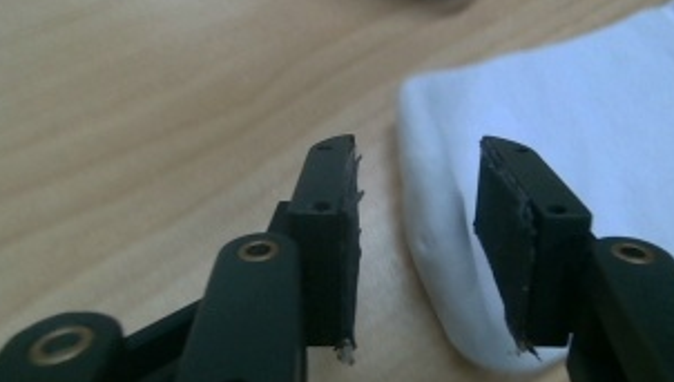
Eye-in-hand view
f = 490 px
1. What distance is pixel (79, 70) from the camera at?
0.150 metres
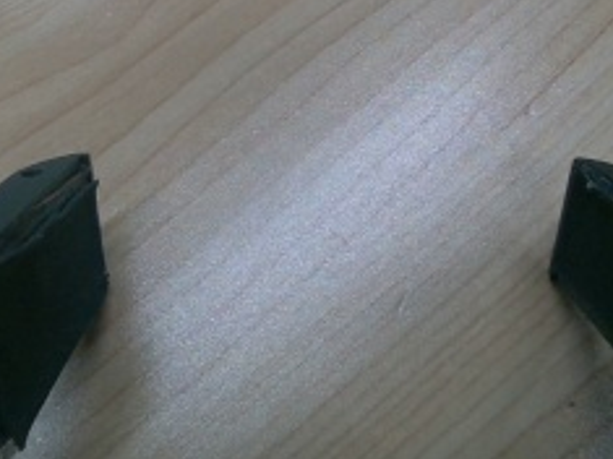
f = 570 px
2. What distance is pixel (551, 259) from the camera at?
0.106 metres
